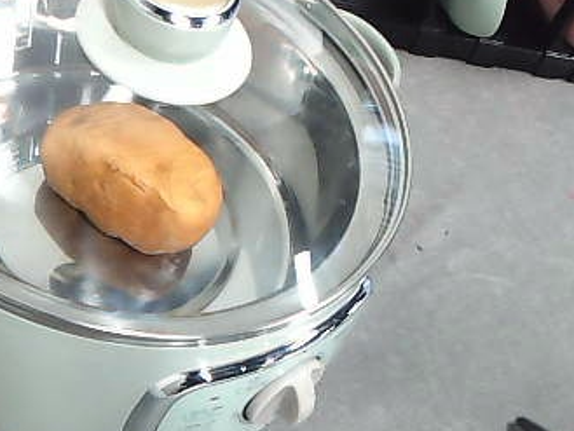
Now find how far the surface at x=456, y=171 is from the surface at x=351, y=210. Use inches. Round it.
Roughly 10 inches in a straight line.
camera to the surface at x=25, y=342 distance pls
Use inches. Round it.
It's 11 inches away.
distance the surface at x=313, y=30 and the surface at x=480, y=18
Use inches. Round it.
They're about 11 inches apart.
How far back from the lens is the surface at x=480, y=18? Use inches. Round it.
The camera is 25 inches from the surface at x=480, y=18.
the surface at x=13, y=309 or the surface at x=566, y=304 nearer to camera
Looks like the surface at x=13, y=309.
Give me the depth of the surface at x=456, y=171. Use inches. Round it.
Somewhere near 23 inches.
